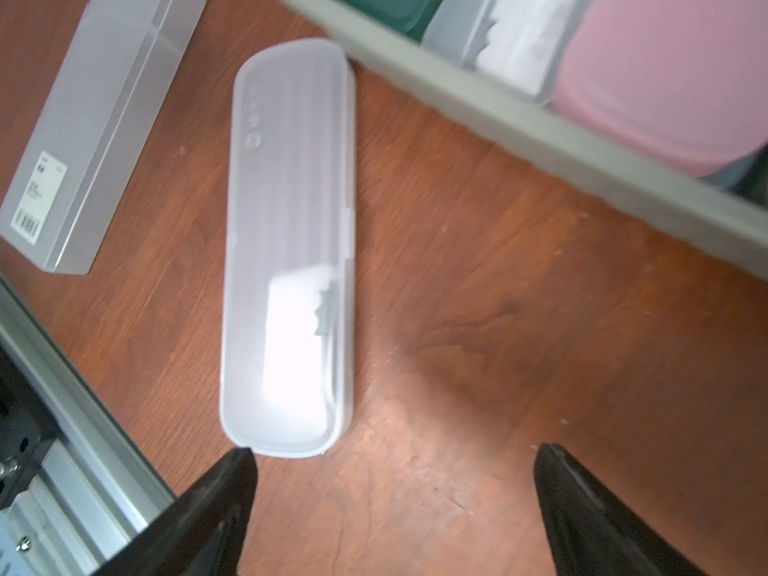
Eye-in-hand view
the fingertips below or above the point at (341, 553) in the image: above
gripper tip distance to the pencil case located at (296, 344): 105 mm
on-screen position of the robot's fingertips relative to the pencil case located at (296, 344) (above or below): below
